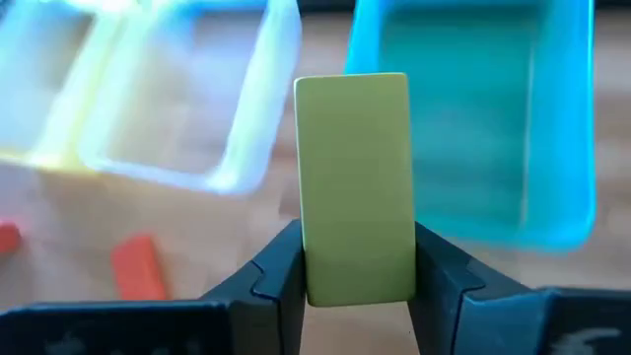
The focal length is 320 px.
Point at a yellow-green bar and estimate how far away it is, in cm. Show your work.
Location: (355, 177)
Opposite edges: (351, 75), (361, 303)
Apparent size = sqrt((361 - 351)**2 + (303 - 75)**2) = 228 px
True size ~ 5.9 cm
Depth = focal length * true size / apparent size = 320 * 5.9 / 228 = 8.3 cm
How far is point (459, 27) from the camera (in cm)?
25.4
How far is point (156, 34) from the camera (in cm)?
31.5
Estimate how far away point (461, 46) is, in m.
0.253
